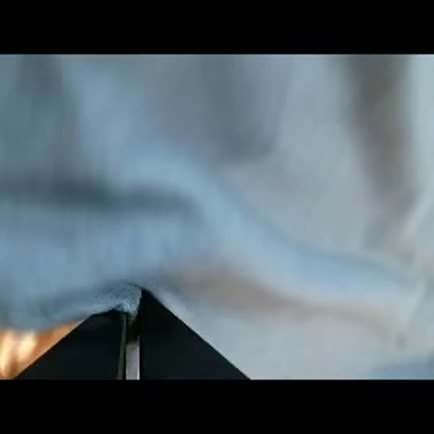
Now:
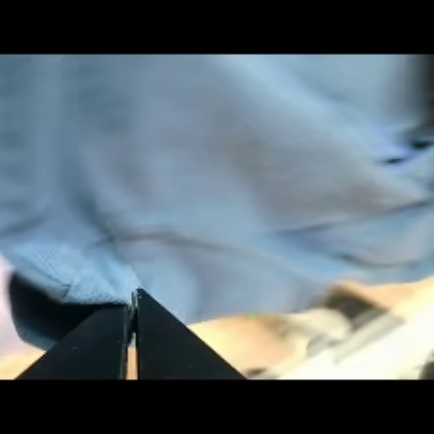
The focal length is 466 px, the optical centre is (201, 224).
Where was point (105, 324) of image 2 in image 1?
on the gripper
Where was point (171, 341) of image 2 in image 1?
on the gripper
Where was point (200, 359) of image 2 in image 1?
on the gripper
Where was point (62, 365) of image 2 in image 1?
on the gripper
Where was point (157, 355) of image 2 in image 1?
on the gripper
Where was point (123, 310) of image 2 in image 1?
on the gripper
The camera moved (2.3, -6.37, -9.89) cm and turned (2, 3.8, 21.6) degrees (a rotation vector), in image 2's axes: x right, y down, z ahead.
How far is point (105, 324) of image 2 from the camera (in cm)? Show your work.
In image 1: it moves with the camera, so can't triangulate
Depth by eye ~ 12.8 cm
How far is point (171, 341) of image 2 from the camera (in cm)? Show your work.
In image 1: it moves with the camera, so can't triangulate
Depth by eye ~ 11.7 cm
